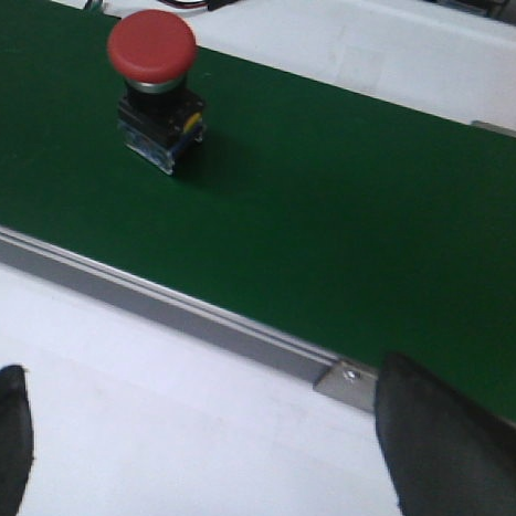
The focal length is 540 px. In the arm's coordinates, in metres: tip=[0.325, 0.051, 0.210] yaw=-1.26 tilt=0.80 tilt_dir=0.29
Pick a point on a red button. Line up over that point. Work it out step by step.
Red button: pixel (154, 88)
Going straight down, the gripper lands at: (206, 469)
Gap right in the image ≈ -0.020 m
Gap up in the image ≈ 0.139 m
Image right, in the arm's axes = (cos(yaw), sin(yaw)) = (cos(-1.26), sin(-1.26)) = (0.306, -0.952)
Image up, in the arm's axes = (-sin(yaw), cos(yaw)) = (0.952, 0.306)
Move = gap right × image right + gap up × image up = -0.020 × (0.306, -0.952) + 0.139 × (0.952, 0.306) = (0.126, 0.062) m
Goal = tip + move = (0.325, 0.051) + (0.126, 0.062) = (0.451, 0.113) m
Length of the move = √(0.126² + 0.062²) = 0.140 m
Lined up to begin with (within 0.02 m)? 0.140 ≥ 0.02, so no
